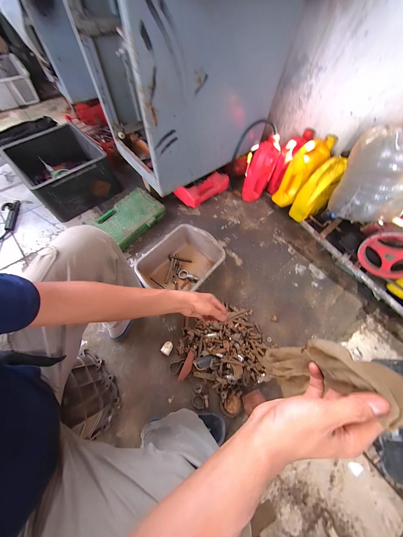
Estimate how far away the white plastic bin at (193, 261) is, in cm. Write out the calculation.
Endpoints: (145, 288), (209, 233)
True span ~ 37.8 cm
Span in the image = sqrt((209 - 145)**2 + (288 - 233)**2) = 84 px
Focal length ~ 180 px
Distance = focal length * true span / span in the image = 180 * 37.8 / 84 = 81.0 cm
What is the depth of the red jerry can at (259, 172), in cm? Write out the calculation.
Endpoints: (277, 133), (249, 202)
True span ~ 40.8 cm
Span in the image = sqrt((277 - 249)**2 + (202 - 133)**2) = 74 px
Distance = focal length * true span / span in the image = 180 * 40.8 / 74 = 99.2 cm
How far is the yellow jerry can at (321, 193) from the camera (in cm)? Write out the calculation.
Endpoints: (345, 157), (294, 221)
True span ~ 41.8 cm
Span in the image = sqrt((345 - 294)**2 + (221 - 157)**2) = 82 px
Distance = focal length * true span / span in the image = 180 * 41.8 / 82 = 91.8 cm
